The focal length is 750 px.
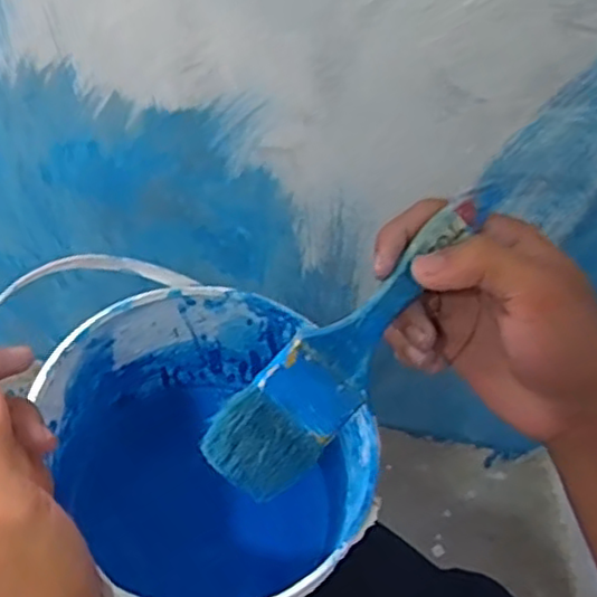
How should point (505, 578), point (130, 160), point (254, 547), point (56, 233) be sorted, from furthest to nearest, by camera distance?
point (505, 578), point (56, 233), point (130, 160), point (254, 547)

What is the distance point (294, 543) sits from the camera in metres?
0.48

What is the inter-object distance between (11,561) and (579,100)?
0.46 meters

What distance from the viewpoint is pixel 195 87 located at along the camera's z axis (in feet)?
1.92

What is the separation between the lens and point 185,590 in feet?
1.54

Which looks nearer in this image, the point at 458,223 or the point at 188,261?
the point at 458,223

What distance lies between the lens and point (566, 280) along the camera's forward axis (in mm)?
346

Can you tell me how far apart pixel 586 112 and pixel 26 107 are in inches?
17.20

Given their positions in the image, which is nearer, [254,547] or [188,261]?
[254,547]

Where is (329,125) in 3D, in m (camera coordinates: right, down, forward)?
(0.022, -0.130, 0.595)

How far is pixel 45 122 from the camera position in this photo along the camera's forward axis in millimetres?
650

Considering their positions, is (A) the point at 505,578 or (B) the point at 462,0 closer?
(B) the point at 462,0

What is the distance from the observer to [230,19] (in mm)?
524

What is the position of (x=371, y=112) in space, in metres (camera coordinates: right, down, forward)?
(0.053, -0.136, 0.578)

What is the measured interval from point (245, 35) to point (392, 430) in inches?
27.99

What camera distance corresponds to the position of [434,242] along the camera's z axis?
0.36m

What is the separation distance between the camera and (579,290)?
1.153 feet

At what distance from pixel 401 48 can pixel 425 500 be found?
2.345 ft

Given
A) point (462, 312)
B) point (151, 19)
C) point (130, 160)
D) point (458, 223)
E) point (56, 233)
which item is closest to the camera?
point (458, 223)

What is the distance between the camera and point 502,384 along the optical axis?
0.39m

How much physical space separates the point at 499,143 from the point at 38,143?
39.3 centimetres

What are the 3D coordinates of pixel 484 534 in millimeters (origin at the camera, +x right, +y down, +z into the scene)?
(255, 327, 1025)

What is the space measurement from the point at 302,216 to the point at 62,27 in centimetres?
25.7
